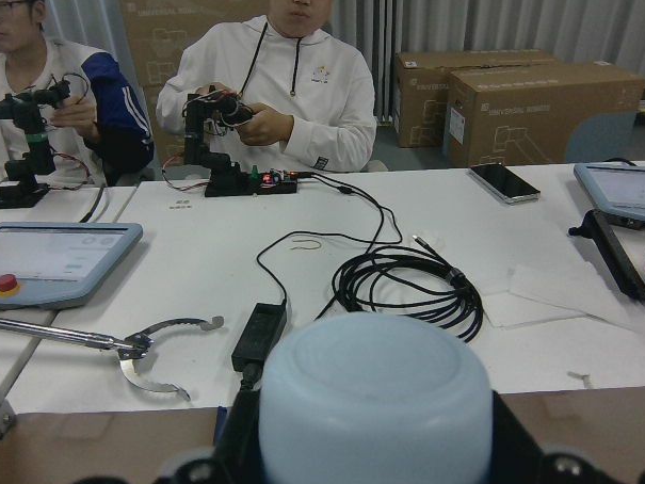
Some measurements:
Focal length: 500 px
Input: Straight-line distance, point (308, 221) to point (79, 64) in metres? Roughly is fine. Return JSON.
Output: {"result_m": 0.9}
Input: Can you tell how far point (569, 65) is from the camera in metres? Roughly is fine. Return JSON.
Output: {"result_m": 2.7}
Input: Could you estimate how far point (52, 392) is from the camera in metres? Roughly is fine. Return JSON.
Output: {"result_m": 0.6}
Input: Estimate how far from the lens point (473, 45) is. (in metres) Roughly is fine. Return JSON.
Output: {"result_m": 3.1}
